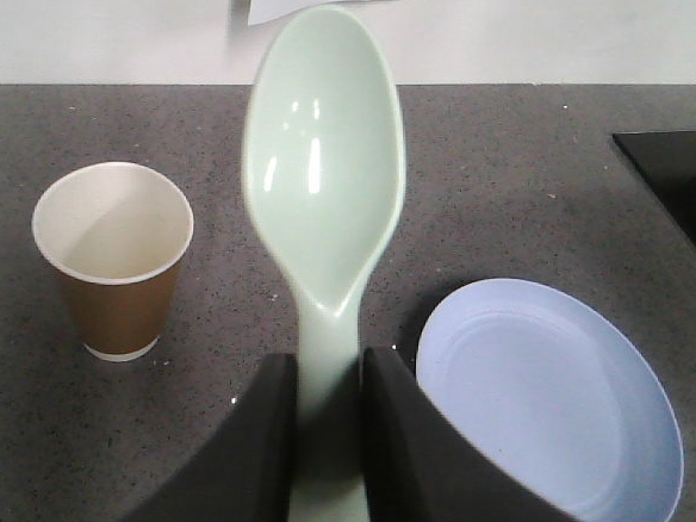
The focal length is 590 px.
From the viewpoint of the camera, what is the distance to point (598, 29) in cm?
73.9

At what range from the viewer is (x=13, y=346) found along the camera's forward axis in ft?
1.337

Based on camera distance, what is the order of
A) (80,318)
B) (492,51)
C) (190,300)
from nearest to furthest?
1. (80,318)
2. (190,300)
3. (492,51)

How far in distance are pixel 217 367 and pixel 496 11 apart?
497 millimetres

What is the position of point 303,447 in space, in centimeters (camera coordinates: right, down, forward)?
(-0.8, 3.3, 10.7)

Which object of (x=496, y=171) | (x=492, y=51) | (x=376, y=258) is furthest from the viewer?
(x=492, y=51)

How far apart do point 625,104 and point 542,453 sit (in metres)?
0.553

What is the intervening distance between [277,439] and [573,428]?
45.6cm

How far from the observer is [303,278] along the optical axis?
0.120 metres

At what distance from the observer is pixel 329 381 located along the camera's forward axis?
0.111 meters

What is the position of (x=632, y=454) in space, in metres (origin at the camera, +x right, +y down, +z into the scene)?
(0.223, 0.152, 0.484)

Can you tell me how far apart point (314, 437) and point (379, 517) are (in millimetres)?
17

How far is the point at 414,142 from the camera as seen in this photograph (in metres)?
0.654

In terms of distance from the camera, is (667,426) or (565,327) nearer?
(667,426)

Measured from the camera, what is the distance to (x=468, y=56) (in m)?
0.708

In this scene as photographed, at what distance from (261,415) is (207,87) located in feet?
1.899

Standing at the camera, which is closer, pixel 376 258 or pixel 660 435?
pixel 376 258

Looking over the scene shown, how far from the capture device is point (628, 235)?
657mm

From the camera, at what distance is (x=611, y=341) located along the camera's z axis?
20.76 inches

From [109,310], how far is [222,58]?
348 millimetres

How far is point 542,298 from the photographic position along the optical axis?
0.534 m

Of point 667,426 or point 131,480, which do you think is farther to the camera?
point 667,426

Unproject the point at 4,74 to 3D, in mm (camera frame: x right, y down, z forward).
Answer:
(-319, -173, 539)
